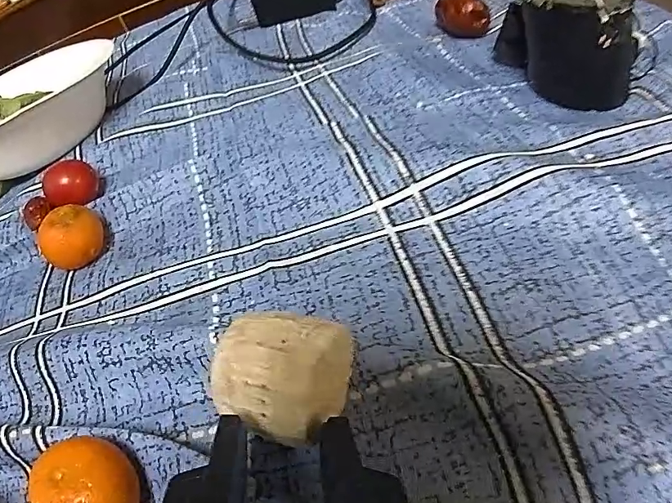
Pick the item nearer the photo's left edge: the orange located at <82, 489> or the black cup?
1. the black cup
2. the orange
Answer:
2
To push the black cup toward the orange located at <82, 489>, should I put my hand on the left or right side of the black cup, as seen from the camera?
1. left
2. right
Answer:
2
